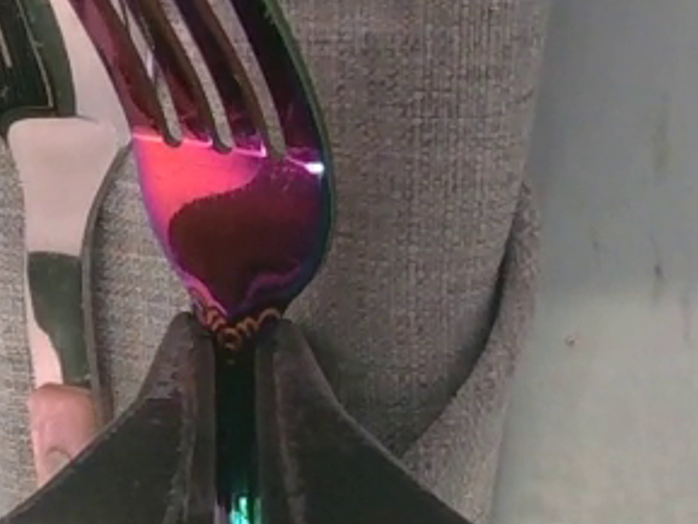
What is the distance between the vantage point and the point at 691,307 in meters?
0.144

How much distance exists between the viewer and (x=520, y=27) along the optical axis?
12.4 cm

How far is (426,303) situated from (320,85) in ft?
0.102

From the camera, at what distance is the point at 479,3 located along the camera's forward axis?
12.2cm

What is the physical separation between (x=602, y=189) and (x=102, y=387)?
0.257 feet

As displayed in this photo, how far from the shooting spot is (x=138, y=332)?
150mm

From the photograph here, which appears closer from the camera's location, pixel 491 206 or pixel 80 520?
pixel 80 520

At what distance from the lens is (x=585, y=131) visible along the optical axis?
141 millimetres

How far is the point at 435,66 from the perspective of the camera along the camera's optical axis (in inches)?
4.91

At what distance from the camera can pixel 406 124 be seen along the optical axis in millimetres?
128

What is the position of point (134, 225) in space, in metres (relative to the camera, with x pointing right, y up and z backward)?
(-0.031, 0.005, -0.145)

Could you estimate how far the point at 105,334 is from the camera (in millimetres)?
154

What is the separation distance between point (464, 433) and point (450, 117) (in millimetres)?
45

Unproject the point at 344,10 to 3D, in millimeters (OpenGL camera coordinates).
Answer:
(-1, 30, -124)

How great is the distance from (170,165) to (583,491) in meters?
0.079

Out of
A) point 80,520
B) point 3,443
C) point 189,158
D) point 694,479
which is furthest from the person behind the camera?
point 3,443

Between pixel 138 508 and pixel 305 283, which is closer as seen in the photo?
pixel 138 508
